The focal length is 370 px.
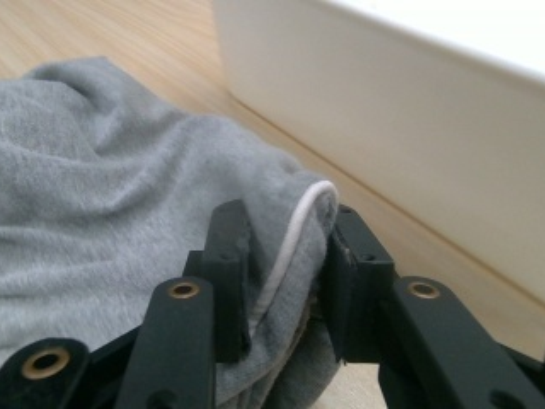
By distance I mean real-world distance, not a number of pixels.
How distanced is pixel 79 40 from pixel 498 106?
0.34 m

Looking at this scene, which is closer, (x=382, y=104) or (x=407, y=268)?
(x=382, y=104)

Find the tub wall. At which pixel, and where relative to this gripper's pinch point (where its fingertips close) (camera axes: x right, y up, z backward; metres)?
(431, 128), offset (0.061, 0.036, -0.035)

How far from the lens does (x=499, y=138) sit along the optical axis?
0.13 metres

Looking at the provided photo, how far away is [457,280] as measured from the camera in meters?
0.18

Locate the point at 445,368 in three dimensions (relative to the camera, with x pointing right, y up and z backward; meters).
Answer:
(0.023, -0.022, -0.051)

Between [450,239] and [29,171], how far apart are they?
0.19 m

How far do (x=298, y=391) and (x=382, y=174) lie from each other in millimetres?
123

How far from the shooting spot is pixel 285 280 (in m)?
0.08

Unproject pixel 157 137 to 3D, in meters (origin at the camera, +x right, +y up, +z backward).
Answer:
(-0.055, 0.032, -0.174)

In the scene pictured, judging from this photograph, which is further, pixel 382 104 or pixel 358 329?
pixel 382 104

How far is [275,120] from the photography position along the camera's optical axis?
23.3cm

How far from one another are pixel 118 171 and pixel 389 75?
119 millimetres

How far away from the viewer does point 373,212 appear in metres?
0.20

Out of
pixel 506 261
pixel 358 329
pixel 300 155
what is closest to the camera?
pixel 358 329

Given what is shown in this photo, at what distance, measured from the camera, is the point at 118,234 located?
6.08 inches

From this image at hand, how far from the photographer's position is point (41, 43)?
322 mm

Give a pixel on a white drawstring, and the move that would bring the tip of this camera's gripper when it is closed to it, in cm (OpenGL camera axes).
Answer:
(286, 247), offset (0.2, -0.3, 3.1)

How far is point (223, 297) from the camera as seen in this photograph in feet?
0.23
